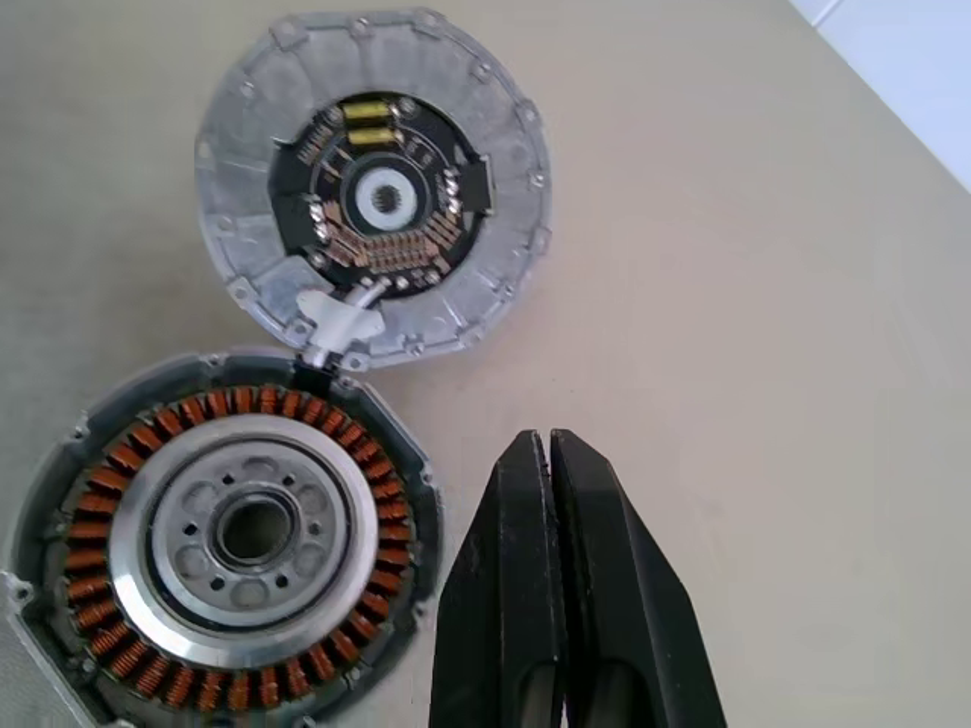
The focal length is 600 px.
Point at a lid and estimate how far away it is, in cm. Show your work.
Position in the image: (372, 166)
Edge pixels: (198, 197), (549, 182)
Size in pixels = sqrt((549 - 198)^2 + (197 - 182)^2) = 351 px
Real size ≈ 8.3 cm
Distance = focal length * real size / size in pixels = 600 * 8.3 / 351 = 14.2 cm
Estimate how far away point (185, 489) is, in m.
0.129
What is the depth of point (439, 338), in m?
0.149
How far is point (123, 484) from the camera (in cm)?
12.5
